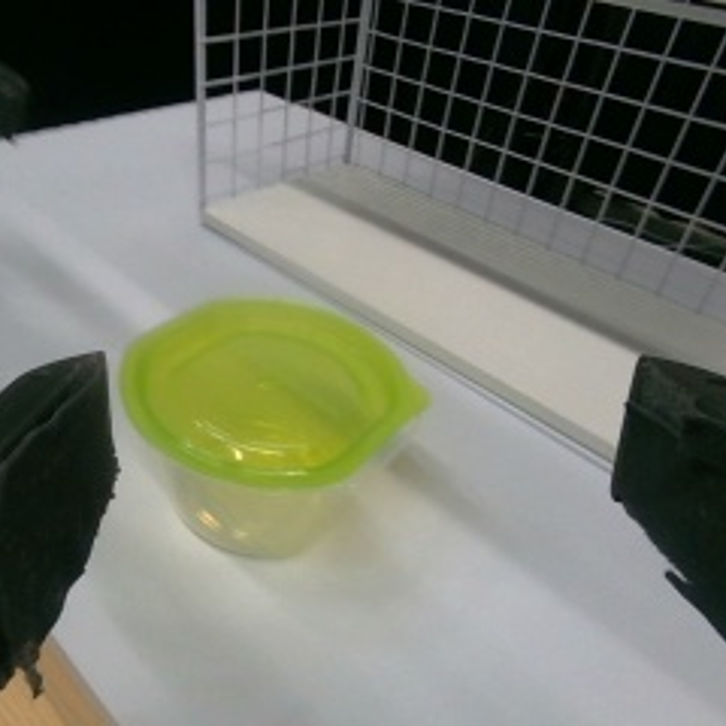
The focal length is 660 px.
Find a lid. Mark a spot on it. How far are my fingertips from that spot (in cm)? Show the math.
Where the fingertips would meet: at (350, 400), depth ≈ 11.2 cm
Lid: at (270, 397), depth ≈ 25.1 cm
Forward = object depth - fingertip depth = 25.1 - 11.2 = 13.9 cm
Right of the fingertips ≈ -1.9 cm
Down from the fingertips ≈ 0.7 cm
Straight-line distance = sqrt(forward^2 + right^2 + down^2) = sqrt(13.9^2 + (-1.9)^2 + 0.7^2) = 14.0 cm
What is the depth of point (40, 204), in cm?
47.5
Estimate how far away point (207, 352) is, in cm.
26.5
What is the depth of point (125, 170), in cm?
53.4
